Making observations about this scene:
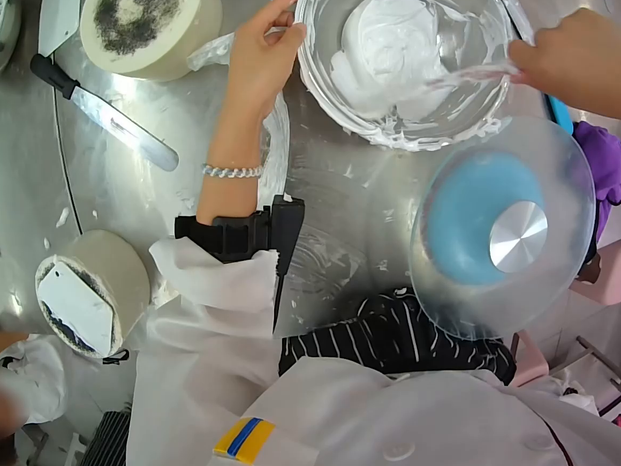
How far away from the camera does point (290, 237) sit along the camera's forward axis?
0.968 feet

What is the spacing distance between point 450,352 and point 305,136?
1.020 feet

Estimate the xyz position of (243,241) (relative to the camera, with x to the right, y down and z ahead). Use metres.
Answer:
(-0.055, 0.007, 0.264)

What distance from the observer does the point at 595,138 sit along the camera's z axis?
1.138ft

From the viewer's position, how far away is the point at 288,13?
25.7cm

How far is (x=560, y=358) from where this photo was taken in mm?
2025

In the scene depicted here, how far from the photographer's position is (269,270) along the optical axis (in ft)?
0.943

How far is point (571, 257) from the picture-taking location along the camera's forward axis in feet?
1.204

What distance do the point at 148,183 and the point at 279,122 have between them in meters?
0.189

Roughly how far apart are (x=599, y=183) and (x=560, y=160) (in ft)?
0.420

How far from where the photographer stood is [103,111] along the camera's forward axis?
0.353 m

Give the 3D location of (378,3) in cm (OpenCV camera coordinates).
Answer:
(7.1, -26.2, 30.5)

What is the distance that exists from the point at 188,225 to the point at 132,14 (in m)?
0.219

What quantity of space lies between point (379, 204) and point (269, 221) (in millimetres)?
179

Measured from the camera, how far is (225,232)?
25.5 cm

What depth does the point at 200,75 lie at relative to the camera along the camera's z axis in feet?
1.190

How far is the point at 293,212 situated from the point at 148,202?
227 mm

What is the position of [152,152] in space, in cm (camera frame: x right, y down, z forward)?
(-20.3, -9.7, 37.6)
